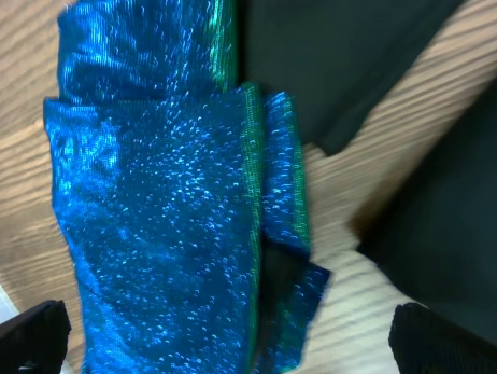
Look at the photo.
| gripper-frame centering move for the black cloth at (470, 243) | right by 13.9 cm, then down by 3.8 cm |
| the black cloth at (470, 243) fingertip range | 17.5 cm |
